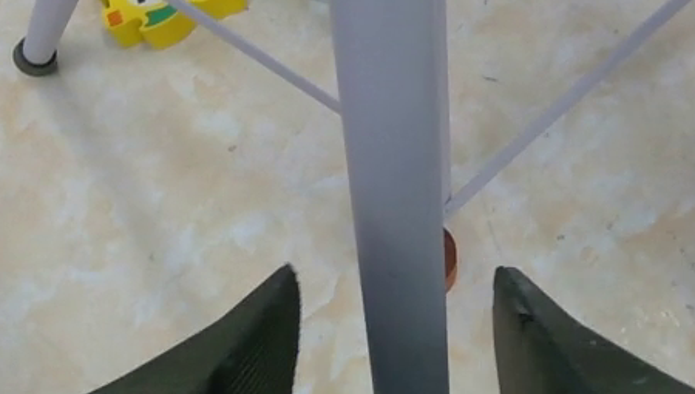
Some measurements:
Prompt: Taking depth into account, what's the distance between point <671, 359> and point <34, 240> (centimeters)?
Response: 29.3 centimeters.

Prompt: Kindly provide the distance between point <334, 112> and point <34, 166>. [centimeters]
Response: 15.2 centimeters.

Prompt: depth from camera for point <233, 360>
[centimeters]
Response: 9.4 centimeters.

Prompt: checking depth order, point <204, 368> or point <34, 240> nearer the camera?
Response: Point <204, 368>.

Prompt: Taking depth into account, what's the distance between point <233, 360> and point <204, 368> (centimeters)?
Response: 0.5 centimeters.

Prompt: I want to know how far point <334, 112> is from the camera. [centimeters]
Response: 32.7 centimeters.

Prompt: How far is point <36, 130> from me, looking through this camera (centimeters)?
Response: 35.0 centimeters.

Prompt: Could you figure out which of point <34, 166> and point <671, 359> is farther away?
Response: Point <34, 166>.

